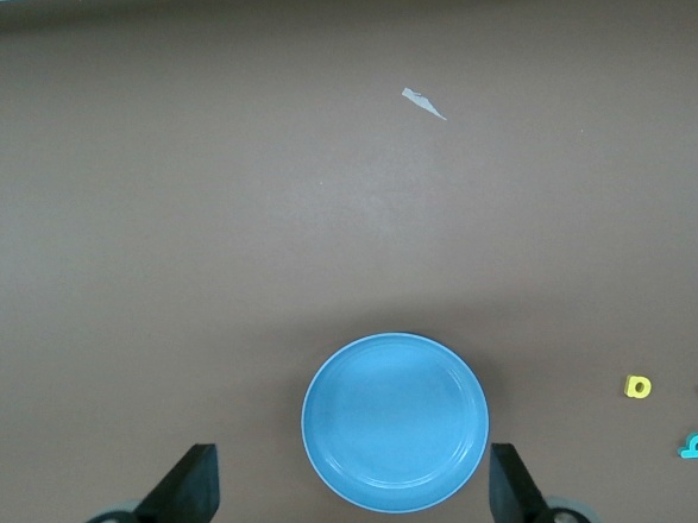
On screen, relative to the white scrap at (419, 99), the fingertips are lower.
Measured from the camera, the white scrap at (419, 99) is 479mm away.
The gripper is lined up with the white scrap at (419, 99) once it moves 46mm right and 222mm up.
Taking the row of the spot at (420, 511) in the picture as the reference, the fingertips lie above it.
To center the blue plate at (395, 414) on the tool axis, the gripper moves 22mm right and 114mm down.
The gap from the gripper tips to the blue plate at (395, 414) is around 350mm.
